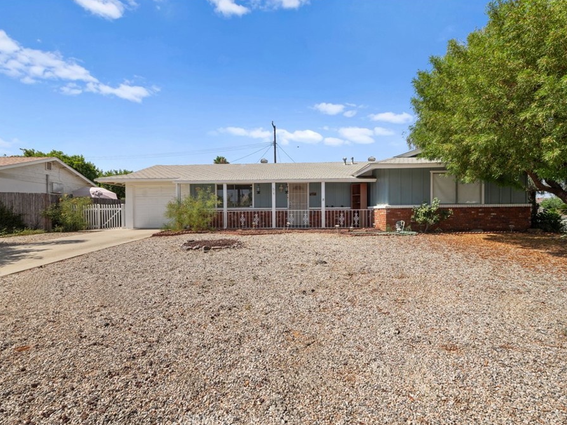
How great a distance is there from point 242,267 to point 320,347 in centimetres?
332

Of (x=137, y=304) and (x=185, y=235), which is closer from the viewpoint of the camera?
(x=137, y=304)

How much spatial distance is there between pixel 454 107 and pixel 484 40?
6.49ft

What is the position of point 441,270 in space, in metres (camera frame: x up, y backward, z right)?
(-1.13, -5.66, 3.07)

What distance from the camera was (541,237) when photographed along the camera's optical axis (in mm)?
10028

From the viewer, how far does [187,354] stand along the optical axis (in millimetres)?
2743

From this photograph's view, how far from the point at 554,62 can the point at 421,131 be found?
5996 millimetres

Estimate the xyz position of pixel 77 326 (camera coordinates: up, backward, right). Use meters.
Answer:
(-1.32, -3.27, -2.36)

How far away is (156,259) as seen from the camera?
678cm

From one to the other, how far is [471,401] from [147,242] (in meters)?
9.63

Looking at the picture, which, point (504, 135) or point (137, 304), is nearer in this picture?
point (137, 304)

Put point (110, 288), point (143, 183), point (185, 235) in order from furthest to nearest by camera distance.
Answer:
point (143, 183)
point (185, 235)
point (110, 288)

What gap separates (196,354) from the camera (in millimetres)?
2758

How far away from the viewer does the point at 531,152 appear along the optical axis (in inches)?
279

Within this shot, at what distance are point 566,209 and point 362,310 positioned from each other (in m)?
29.2

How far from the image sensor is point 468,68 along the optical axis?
27.9 ft

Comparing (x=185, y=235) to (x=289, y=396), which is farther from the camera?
(x=185, y=235)

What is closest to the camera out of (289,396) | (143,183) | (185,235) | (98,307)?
(289,396)

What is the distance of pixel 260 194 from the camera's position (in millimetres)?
15417

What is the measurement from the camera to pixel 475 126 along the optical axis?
25.5ft

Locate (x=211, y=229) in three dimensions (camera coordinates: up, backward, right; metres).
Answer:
(-0.77, -12.83, -3.20)

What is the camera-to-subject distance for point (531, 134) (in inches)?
253

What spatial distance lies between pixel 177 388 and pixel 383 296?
303 centimetres
